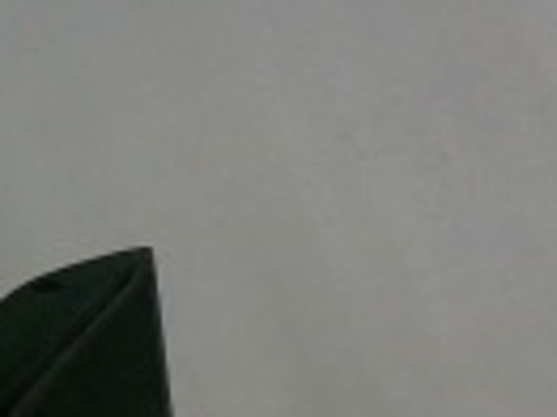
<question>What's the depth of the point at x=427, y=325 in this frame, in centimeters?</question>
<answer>26.7 cm from the camera.</answer>
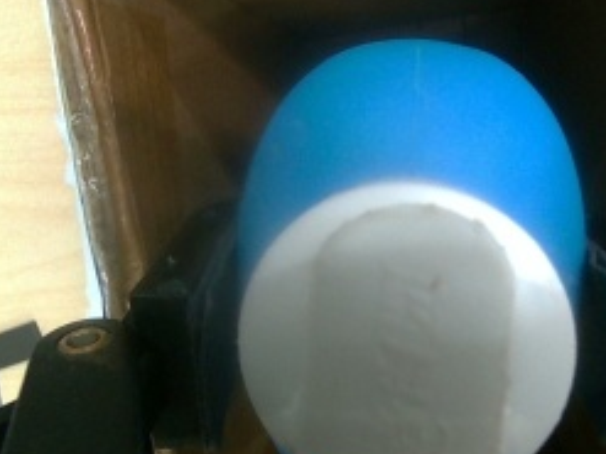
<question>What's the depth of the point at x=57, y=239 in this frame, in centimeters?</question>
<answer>29.6 cm from the camera.</answer>
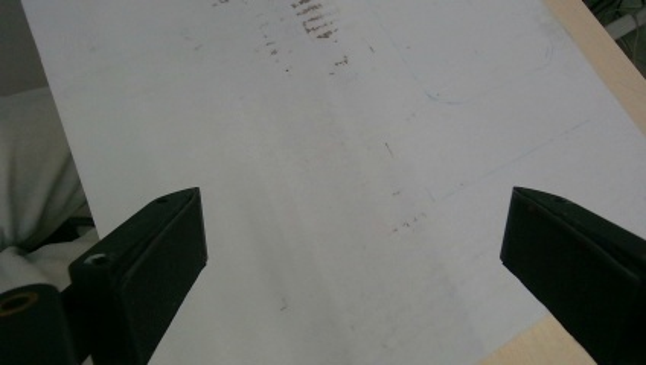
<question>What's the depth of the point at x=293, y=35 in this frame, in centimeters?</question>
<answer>31.5 cm from the camera.</answer>
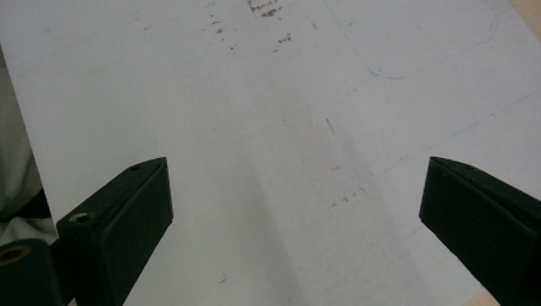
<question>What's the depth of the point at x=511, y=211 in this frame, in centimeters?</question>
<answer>6.3 cm from the camera.</answer>
